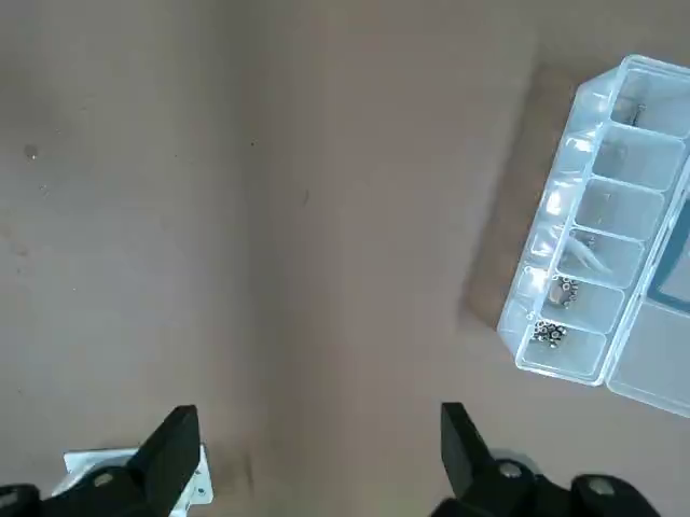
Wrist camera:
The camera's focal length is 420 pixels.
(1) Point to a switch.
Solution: not in frame
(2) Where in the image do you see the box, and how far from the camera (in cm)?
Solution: (x=582, y=292), 52.2cm
